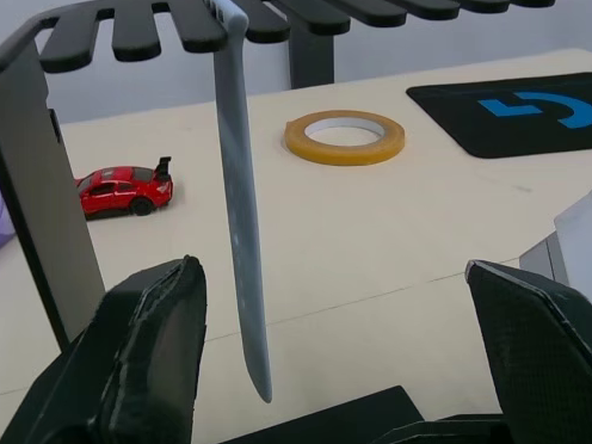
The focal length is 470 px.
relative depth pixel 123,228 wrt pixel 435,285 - 0.07 m
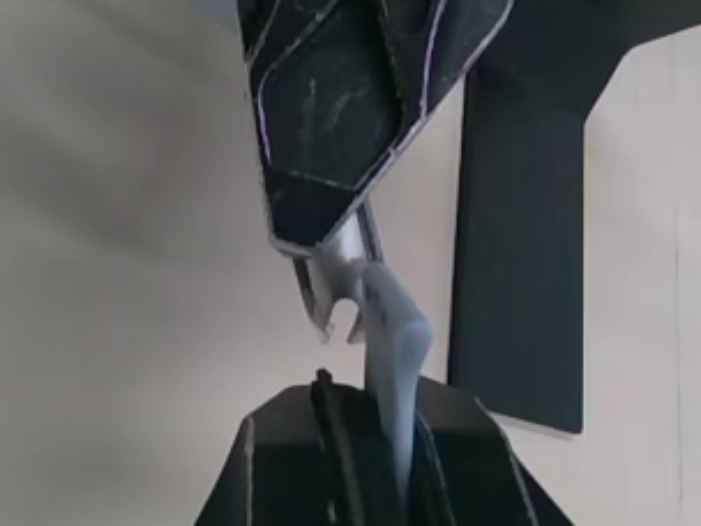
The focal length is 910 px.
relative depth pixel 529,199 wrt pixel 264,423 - 0.17 m
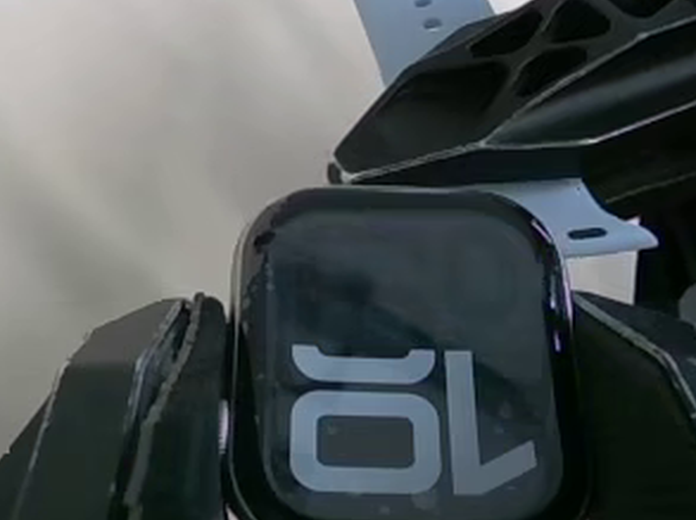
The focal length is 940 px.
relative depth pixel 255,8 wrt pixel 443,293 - 0.13 m
